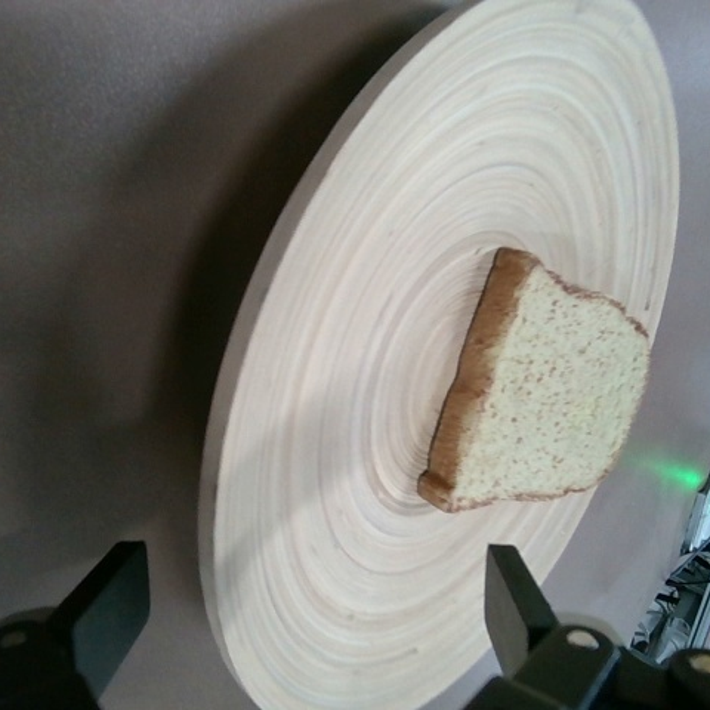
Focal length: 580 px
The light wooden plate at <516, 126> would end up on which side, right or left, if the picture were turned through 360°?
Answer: right
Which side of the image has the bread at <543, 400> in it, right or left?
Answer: right
